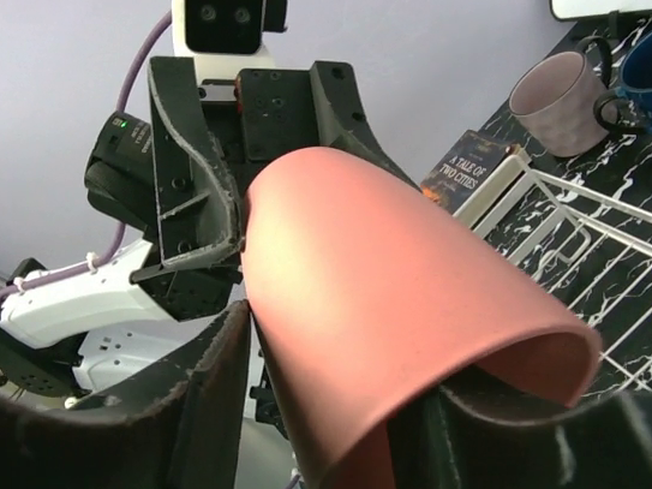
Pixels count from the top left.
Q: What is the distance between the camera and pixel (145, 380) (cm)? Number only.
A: 8.4
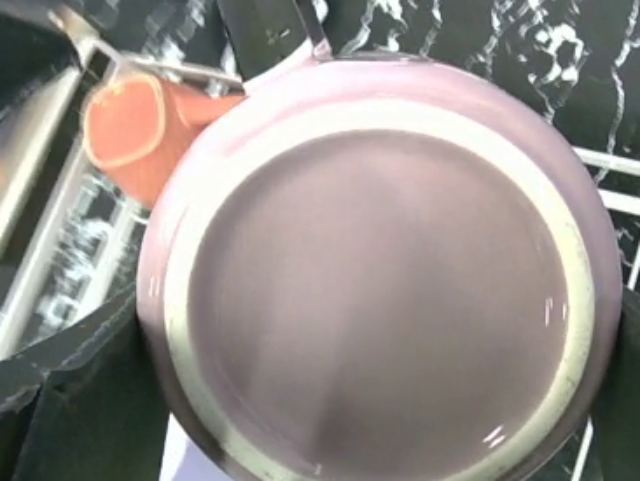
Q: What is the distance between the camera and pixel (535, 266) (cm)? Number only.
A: 10.9
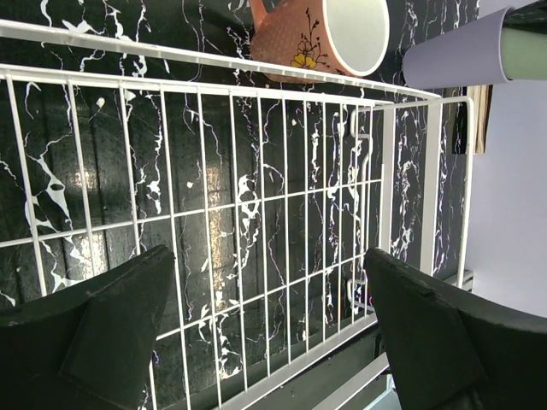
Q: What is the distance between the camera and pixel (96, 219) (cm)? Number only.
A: 23.8
